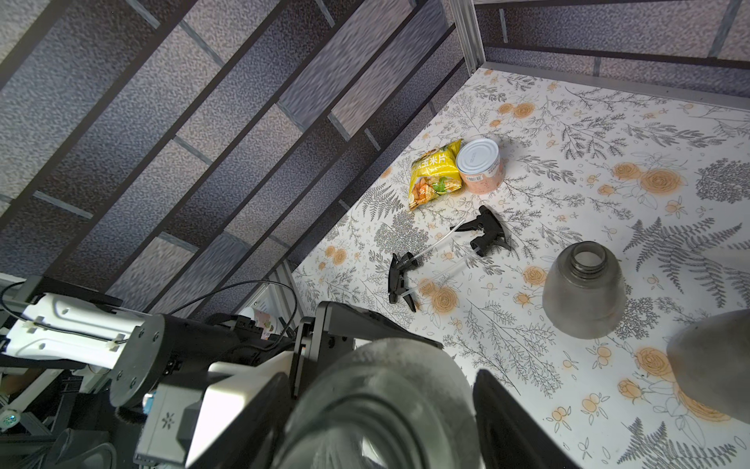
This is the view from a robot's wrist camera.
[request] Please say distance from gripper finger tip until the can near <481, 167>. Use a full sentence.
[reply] Distance from the claw tips to the can near <481, 167> is estimated at 43.4 centimeters.
